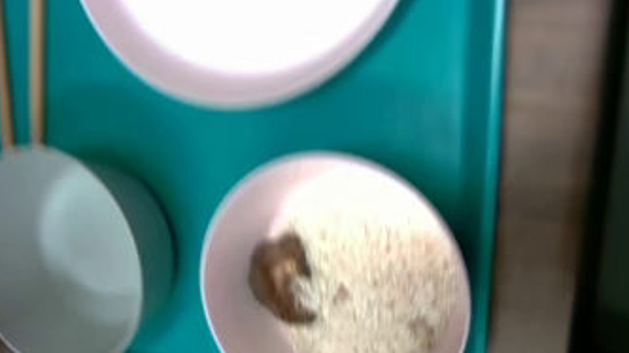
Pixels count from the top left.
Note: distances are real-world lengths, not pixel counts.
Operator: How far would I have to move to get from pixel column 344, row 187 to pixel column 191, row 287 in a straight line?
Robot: 111 millimeters.
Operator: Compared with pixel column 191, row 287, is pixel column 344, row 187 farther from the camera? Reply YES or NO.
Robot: NO.
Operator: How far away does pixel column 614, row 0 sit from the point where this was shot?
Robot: 243 millimeters.
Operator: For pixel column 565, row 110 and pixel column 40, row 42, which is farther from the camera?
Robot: Pixel column 40, row 42.
